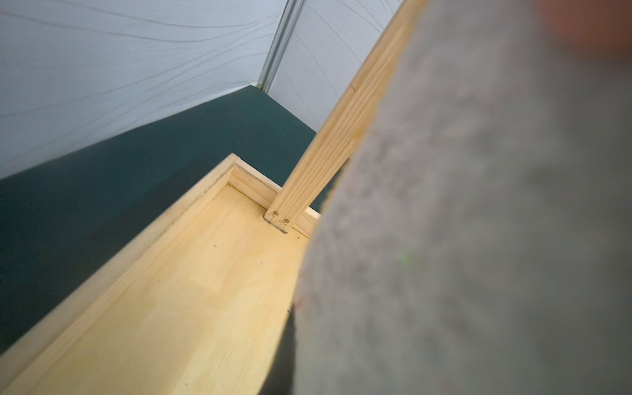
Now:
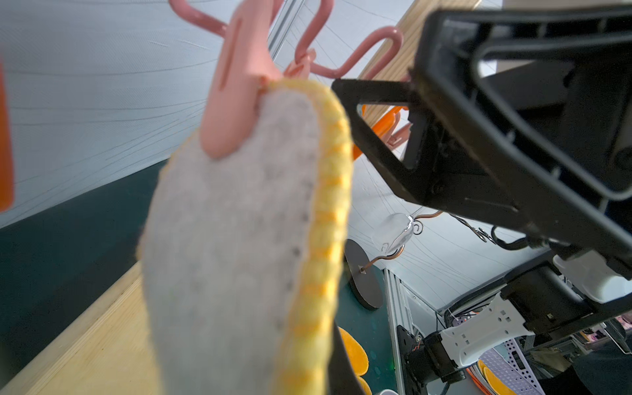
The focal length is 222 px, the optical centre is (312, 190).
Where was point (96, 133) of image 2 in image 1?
[129, 51]
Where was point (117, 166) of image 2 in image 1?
[158, 101]
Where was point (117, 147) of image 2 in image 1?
[154, 77]
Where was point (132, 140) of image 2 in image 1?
[169, 69]
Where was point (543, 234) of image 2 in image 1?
moved
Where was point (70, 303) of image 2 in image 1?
[125, 234]
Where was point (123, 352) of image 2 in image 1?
[181, 286]
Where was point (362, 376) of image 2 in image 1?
moved
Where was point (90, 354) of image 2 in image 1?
[148, 285]
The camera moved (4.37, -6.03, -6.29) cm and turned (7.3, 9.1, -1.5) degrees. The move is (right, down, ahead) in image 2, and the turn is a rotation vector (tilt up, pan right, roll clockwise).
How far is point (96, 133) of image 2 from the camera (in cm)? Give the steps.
Same point in image 1: (129, 51)
Lens distortion: small, but non-square pixels can throw off triangulation
Depth by eye ≈ 32.4 cm
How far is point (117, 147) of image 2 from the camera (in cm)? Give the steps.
Same point in image 1: (154, 77)
Lens distortion: small, but non-square pixels can throw off triangulation
Depth by eye ≈ 37.8 cm
